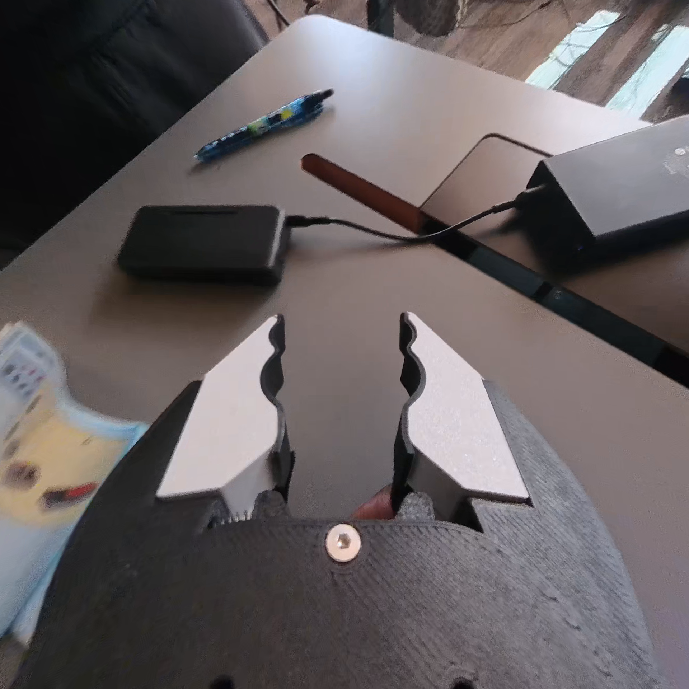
What's the distance to the black power bank @ 203,244 from the camera position (cm)?
Answer: ~21.2 cm
How far away does the spot at 627,649 sit from the point where this was shot (cm)?
Answer: ~4.3 cm
Estimate, in the real 3D scene, the distance from the black power bank @ 203,244 to the booklet @ 45,440. Answer in cm.
Answer: ~15.1 cm
Is the camera closer to the spot at 468,179 than to the black box @ 615,201? (Y/N)
Answer: N
